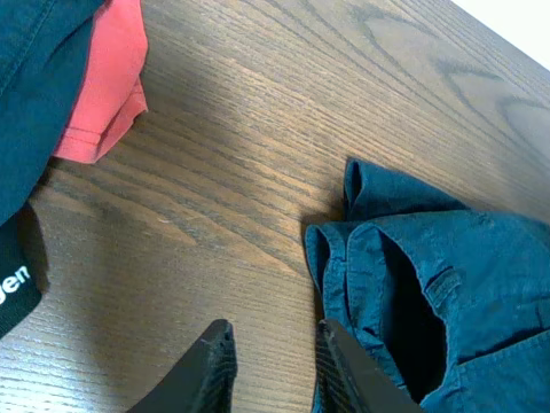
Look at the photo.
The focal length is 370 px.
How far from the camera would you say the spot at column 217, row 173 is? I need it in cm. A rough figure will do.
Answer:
26 centimeters.
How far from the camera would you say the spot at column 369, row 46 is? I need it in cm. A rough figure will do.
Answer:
35 centimeters.
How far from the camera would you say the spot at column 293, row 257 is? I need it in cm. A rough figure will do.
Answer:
27 centimeters.
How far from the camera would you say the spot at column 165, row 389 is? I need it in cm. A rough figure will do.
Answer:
6 centimeters.
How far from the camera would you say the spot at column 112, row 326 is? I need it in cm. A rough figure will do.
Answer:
21 centimeters.
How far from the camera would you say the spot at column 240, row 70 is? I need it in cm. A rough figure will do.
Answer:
28 centimeters.
